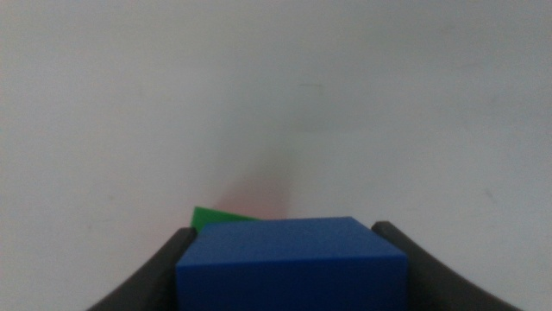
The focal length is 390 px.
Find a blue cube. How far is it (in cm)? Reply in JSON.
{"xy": [315, 263], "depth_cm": 10.3}
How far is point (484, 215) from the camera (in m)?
0.284
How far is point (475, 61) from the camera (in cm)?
30.0
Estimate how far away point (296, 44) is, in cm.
27.4
